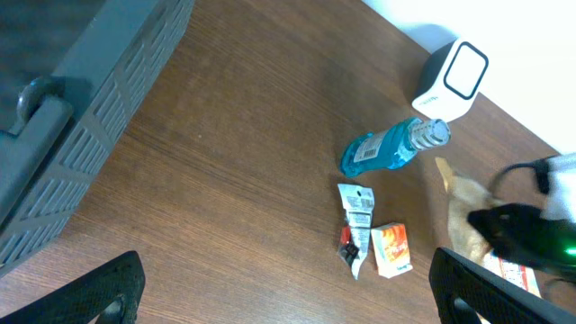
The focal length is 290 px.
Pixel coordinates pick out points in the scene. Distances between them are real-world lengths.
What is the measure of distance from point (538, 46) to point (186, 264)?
0.662 meters

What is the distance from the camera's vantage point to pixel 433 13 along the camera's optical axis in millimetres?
518

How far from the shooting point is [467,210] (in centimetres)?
51.9

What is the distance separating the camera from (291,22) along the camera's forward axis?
0.476 metres

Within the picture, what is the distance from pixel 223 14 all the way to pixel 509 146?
2.139 ft

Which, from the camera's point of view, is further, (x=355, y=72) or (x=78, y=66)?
(x=355, y=72)

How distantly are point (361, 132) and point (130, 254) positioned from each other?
1.470 feet

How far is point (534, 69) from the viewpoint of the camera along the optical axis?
1.782 ft

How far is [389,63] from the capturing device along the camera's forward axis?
1.782 feet

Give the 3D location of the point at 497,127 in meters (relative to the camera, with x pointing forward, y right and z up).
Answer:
(0.635, 0.457, 0.077)

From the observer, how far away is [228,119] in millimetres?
413

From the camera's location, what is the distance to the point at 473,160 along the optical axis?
23.28 inches

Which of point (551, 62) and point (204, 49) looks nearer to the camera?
point (204, 49)

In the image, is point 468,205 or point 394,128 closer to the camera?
point 394,128

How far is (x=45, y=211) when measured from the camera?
0.666 feet

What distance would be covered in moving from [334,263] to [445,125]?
0.252 m

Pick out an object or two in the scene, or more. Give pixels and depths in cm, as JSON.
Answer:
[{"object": "scanner", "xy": [454, 77], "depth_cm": 49.9}]

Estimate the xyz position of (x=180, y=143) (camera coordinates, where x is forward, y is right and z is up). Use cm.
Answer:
(38.5, -14.3, 2.5)
